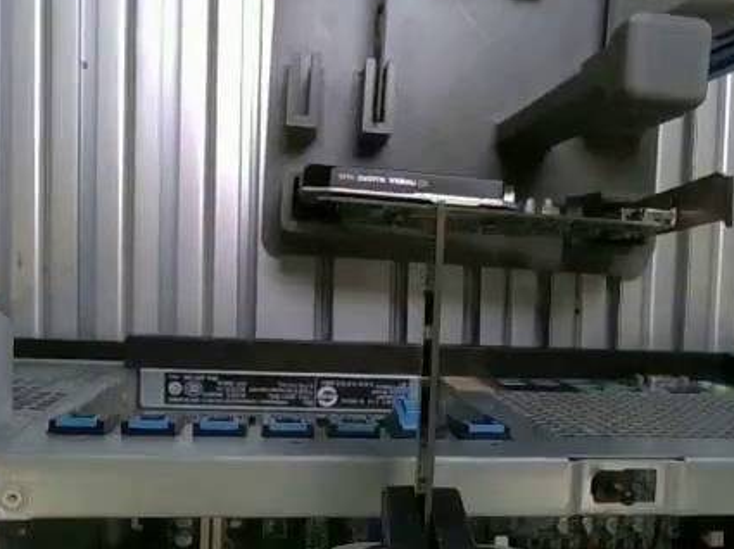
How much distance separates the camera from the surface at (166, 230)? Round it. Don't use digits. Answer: thirty-four centimetres
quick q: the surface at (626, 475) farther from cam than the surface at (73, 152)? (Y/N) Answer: N
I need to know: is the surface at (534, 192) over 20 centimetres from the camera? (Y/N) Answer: Y
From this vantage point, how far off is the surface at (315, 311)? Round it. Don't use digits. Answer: thirty-five centimetres
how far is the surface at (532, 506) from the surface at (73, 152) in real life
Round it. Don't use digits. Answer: twenty-seven centimetres
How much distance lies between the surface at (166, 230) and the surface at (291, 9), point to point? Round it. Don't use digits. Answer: thirteen centimetres
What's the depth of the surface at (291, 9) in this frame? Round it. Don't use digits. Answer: thirty-four centimetres
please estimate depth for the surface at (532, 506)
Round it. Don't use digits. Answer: nineteen centimetres
